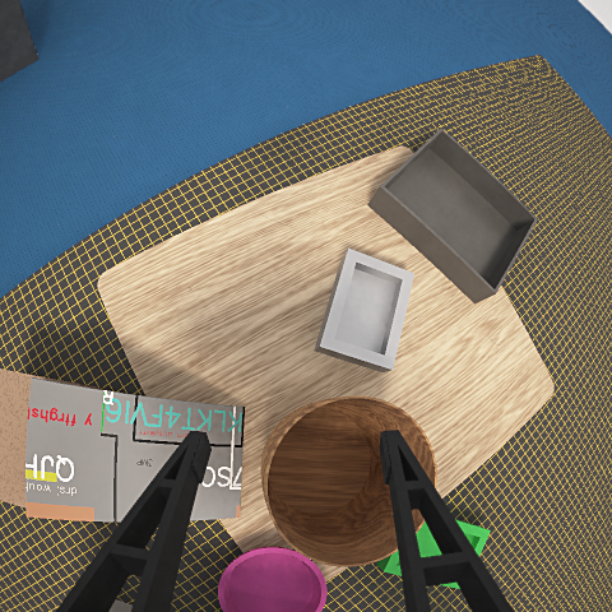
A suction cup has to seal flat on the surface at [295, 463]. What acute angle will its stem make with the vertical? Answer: about 0 deg
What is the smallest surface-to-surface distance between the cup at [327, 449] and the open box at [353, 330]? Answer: about 4 cm
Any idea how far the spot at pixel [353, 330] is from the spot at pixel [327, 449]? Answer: about 9 cm
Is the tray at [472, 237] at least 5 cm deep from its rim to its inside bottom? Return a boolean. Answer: false
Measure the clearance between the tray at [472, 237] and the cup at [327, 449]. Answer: about 15 cm
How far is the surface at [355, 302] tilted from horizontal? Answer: about 0 deg
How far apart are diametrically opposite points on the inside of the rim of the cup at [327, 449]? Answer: about 9 cm
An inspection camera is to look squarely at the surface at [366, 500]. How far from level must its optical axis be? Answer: about 6 deg
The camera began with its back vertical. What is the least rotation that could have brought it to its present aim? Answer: about 72 deg
